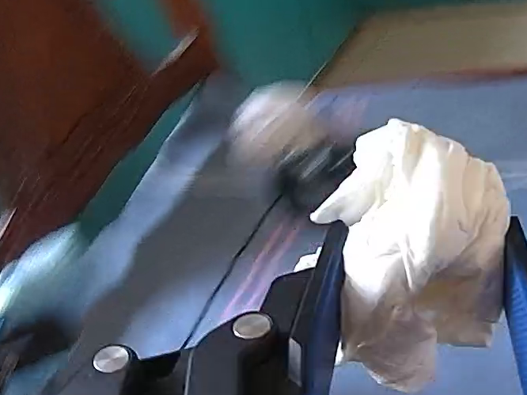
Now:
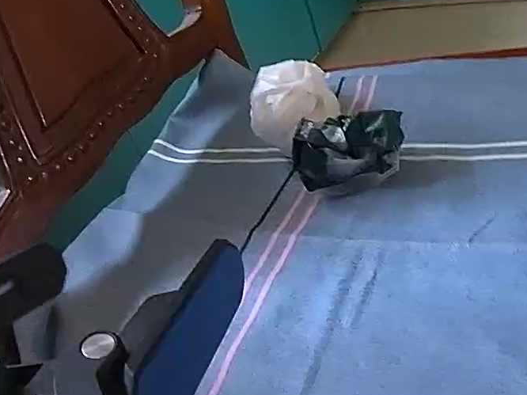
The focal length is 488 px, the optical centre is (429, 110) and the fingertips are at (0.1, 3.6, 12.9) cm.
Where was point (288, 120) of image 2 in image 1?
[274, 145]
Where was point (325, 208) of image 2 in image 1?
[306, 233]
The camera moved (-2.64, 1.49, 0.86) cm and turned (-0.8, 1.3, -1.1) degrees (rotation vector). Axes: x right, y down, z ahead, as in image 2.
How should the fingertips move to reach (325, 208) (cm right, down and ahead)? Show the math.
In image 1: (306, 233)
Lens distortion: too large to triangulate
Estimated depth ≈ 31.7 cm
Right of the camera ≈ -6.9 cm
Down from the camera ≈ 6.6 cm
From the fingertips = (right, down, depth) - fingertips = (-6.9, 6.6, 31.7) - (0.1, 3.6, 12.9) = (-7.0, 3.0, 18.8) cm
Between the fingers? no
